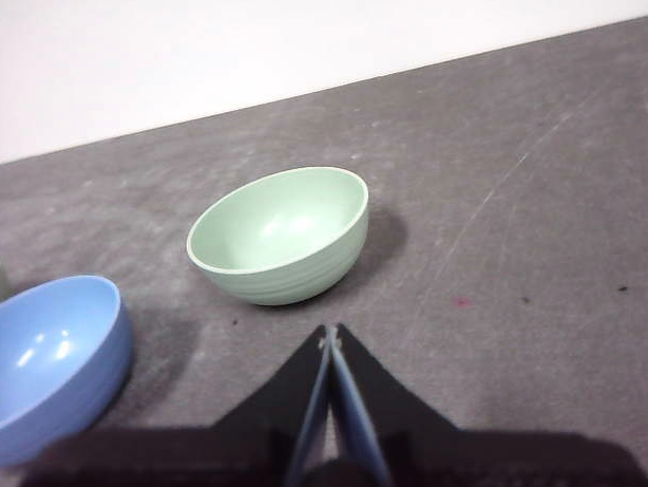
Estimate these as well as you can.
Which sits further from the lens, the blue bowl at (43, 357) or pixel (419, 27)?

Probably pixel (419, 27).

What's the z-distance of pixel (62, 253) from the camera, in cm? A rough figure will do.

Pixel (62, 253) sits about 53 centimeters away.

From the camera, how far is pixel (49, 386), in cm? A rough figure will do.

Pixel (49, 386) sits about 35 centimeters away.

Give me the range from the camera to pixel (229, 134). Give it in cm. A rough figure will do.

About 71 centimeters.

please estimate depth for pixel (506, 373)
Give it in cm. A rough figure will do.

Pixel (506, 373) sits about 25 centimeters away.

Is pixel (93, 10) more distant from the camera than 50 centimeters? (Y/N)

Y.

